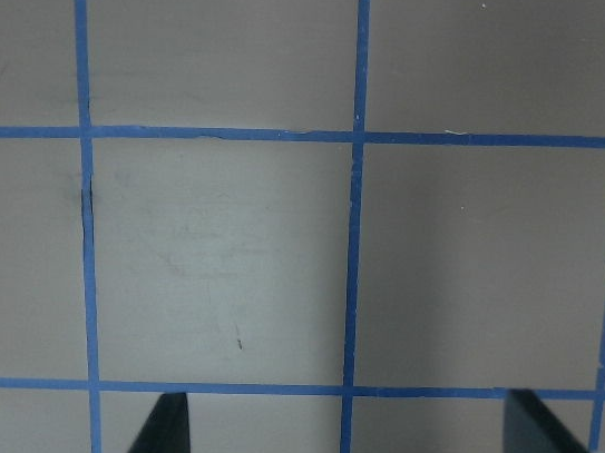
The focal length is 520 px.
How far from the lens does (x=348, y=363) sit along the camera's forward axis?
489mm

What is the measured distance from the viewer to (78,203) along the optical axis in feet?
1.524

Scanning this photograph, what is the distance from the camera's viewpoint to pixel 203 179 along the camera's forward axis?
46.1 cm

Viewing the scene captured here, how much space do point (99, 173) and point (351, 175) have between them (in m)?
0.225

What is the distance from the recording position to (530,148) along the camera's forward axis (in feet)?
1.494

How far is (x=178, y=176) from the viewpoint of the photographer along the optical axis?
46.1 cm

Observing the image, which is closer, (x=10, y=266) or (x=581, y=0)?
(x=581, y=0)

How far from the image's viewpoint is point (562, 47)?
0.441m

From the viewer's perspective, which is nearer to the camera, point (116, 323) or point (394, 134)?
point (394, 134)

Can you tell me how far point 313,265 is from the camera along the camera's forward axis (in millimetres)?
474

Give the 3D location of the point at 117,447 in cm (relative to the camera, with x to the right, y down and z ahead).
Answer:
(-17.9, 21.5, 50.5)

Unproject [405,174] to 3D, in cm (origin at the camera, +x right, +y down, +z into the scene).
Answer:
(9.2, -4.7, 46.0)

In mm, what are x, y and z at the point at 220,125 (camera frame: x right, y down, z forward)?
(-73, -90, 453)

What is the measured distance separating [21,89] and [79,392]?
0.932ft

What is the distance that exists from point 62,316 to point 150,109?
0.210 meters

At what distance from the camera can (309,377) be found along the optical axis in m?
0.492

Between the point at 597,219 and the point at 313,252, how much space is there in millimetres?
259

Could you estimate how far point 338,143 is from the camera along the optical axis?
45.5 cm

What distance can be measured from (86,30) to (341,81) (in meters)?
0.224

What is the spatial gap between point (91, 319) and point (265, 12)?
32.0cm

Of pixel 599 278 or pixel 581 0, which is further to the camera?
pixel 599 278
